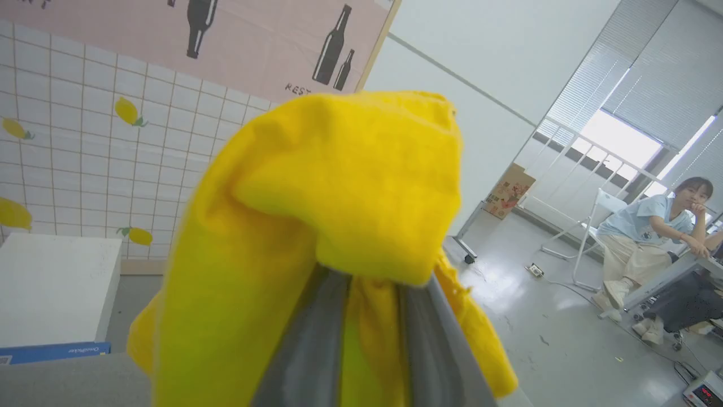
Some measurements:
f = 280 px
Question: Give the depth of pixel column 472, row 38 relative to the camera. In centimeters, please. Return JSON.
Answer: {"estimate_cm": 99.5}

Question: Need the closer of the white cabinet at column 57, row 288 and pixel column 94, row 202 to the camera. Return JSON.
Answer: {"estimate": "white cabinet at column 57, row 288"}

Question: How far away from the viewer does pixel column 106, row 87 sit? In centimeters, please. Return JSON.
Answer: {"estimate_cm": 52.2}

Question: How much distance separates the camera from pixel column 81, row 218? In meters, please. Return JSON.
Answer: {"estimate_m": 0.637}

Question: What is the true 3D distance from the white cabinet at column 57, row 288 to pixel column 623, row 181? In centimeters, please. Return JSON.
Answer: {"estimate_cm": 497.1}

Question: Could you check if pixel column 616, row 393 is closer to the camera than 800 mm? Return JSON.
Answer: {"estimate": false}

